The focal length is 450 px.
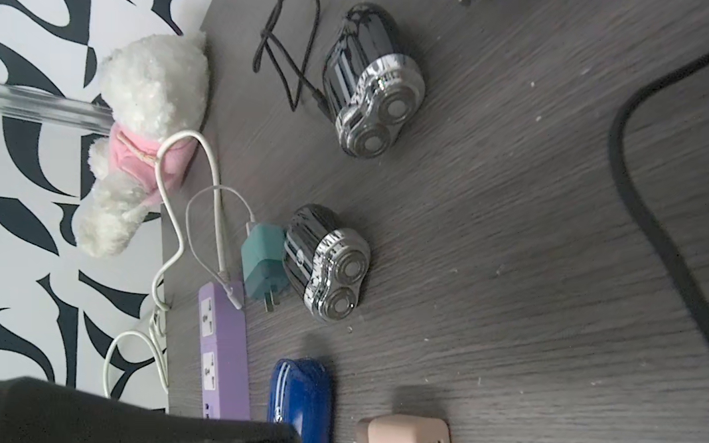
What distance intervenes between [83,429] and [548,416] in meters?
0.16

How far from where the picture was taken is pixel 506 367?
7.40 inches

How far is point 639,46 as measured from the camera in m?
0.16

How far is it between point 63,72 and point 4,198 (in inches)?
8.01

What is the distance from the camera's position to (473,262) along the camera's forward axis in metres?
0.21

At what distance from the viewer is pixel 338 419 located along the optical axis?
0.950ft

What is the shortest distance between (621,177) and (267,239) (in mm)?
258

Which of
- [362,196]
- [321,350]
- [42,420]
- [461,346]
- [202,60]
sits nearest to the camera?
[42,420]

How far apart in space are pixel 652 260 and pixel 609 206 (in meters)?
0.02

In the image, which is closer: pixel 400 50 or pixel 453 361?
pixel 453 361

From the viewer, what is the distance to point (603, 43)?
172 mm

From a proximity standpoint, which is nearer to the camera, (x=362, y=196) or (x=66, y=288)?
(x=362, y=196)

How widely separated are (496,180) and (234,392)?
1.036 feet

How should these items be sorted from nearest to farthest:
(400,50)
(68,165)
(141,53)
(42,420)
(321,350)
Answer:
(42,420) → (400,50) → (321,350) → (141,53) → (68,165)

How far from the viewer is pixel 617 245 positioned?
0.521 feet

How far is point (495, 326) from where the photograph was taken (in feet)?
0.64

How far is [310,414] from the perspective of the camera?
27.0 cm

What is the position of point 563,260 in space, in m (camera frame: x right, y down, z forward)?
(0.081, 0.015, 0.174)

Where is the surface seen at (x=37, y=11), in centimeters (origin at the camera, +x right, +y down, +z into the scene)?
(-41.4, -25.0, 61.5)

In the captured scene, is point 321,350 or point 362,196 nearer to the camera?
point 362,196

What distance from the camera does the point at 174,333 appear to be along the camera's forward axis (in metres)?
0.68

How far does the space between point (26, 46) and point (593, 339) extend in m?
0.79

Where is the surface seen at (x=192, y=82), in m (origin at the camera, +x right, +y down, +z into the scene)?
(-0.182, -0.142, 0.523)
